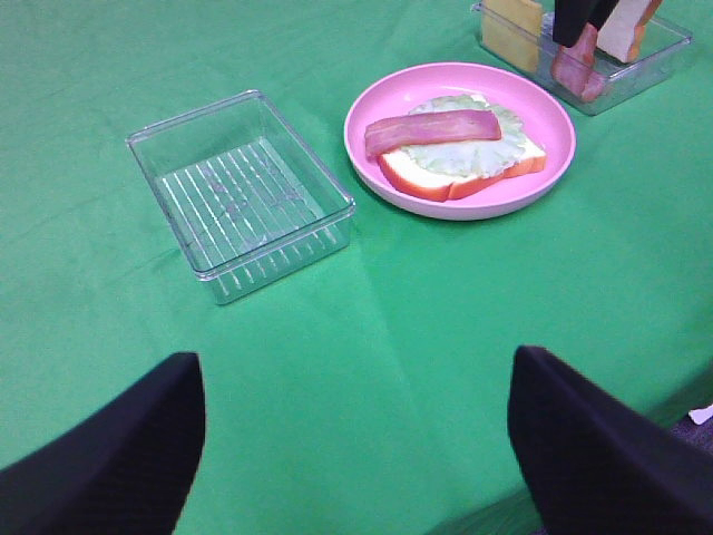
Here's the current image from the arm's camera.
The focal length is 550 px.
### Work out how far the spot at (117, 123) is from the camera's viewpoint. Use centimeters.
59.1

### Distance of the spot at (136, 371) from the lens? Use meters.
0.398

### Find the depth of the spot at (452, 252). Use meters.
0.456

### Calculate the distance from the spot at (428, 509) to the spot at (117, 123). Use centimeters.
48.8

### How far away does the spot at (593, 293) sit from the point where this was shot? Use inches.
16.7

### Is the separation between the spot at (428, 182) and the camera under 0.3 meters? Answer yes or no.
No.

